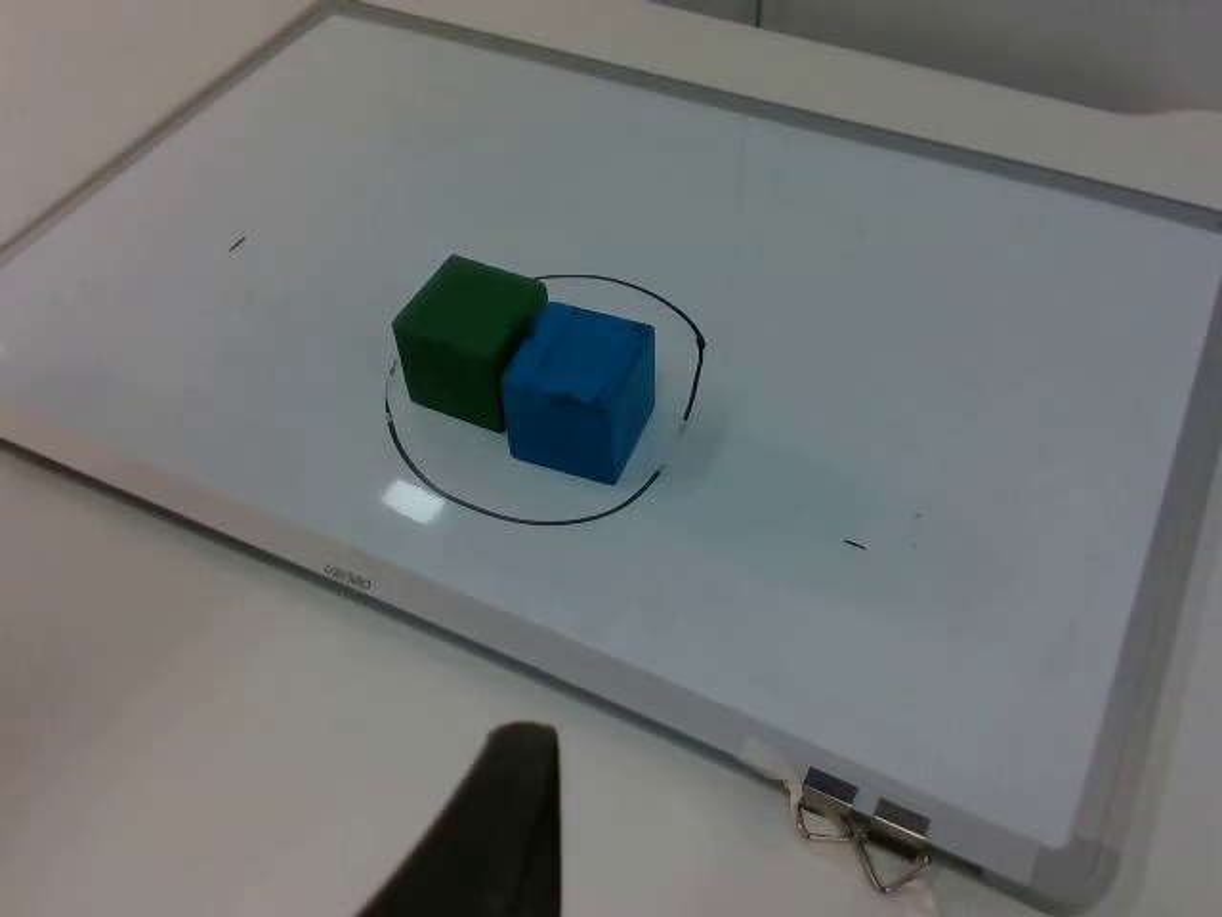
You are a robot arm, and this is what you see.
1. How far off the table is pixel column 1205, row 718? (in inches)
Roughly 0.0 inches
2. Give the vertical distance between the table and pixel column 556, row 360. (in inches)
Roughly 2.2 inches
